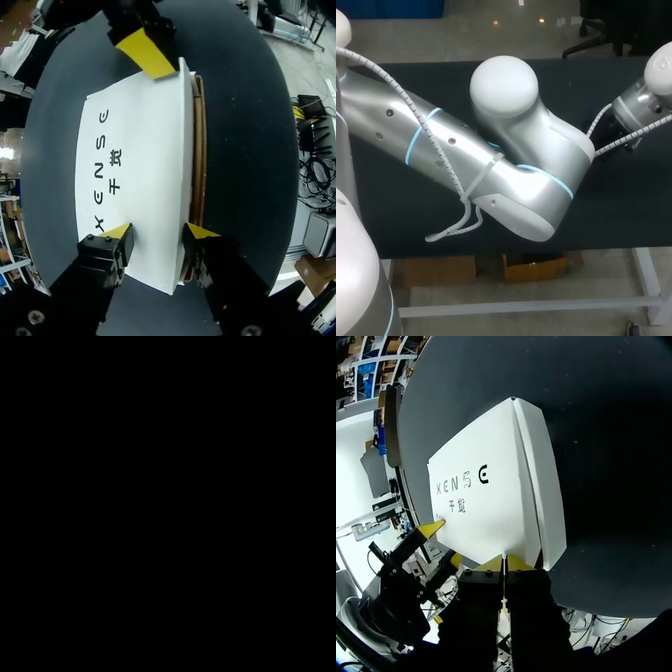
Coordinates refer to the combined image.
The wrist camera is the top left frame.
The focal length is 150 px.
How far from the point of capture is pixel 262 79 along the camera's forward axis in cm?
13.2

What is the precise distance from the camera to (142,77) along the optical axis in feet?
0.41

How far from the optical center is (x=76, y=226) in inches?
8.36

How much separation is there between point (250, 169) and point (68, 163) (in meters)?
0.28

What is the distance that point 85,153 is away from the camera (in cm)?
15.3

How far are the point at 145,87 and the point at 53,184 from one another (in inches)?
10.69

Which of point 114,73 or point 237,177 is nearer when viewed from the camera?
point 237,177

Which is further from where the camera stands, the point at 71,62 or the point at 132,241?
the point at 71,62

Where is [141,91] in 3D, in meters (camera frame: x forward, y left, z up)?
(0.120, 0.024, 0.070)

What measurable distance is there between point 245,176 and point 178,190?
0.08 m

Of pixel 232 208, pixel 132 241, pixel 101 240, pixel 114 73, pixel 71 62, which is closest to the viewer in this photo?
pixel 101 240

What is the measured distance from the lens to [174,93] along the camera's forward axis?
4.28 inches

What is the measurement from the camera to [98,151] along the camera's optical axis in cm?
14.1

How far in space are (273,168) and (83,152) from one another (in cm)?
21.5

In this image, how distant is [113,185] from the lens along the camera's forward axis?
12.8cm

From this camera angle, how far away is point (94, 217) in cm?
14.1

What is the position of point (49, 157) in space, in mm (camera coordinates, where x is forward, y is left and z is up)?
(248, 260, 27)

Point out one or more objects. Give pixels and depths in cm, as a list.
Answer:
- dark counter (250,153): 13.7 cm
- white box (137,161): 11.5 cm
